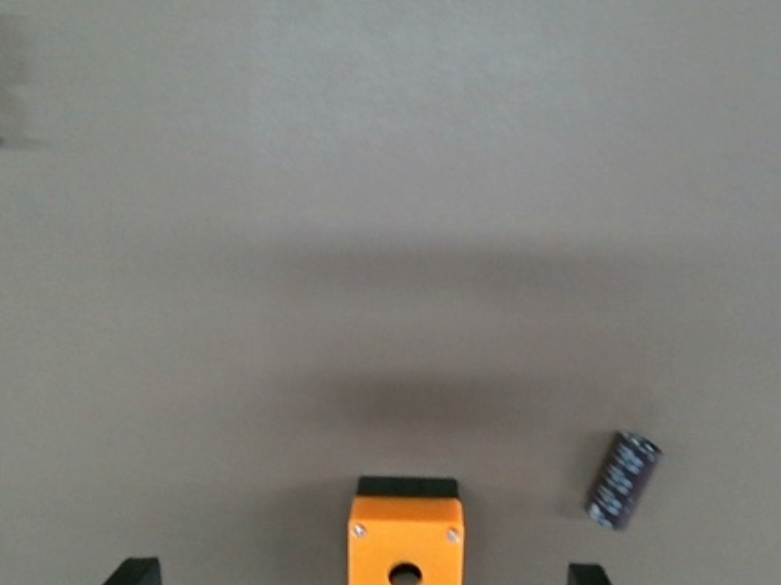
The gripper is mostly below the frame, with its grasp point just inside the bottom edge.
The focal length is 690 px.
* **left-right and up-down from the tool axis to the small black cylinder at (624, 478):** Right by 6.1 in; down by 3.0 in
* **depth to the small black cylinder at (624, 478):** 18.3 in
